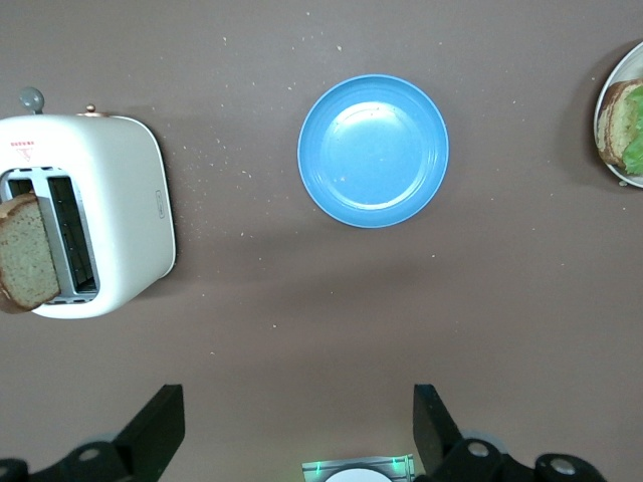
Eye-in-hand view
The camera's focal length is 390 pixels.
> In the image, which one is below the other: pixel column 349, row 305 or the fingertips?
the fingertips
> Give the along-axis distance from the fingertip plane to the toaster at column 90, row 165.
24.2 cm
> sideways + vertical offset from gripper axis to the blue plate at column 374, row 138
7.6 cm to the right / 17.4 cm up
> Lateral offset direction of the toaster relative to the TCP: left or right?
left
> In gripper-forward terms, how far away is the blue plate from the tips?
37.7 cm
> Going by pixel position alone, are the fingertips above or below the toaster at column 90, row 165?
below
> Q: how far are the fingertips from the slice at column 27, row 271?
36.3 cm
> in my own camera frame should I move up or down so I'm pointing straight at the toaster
up
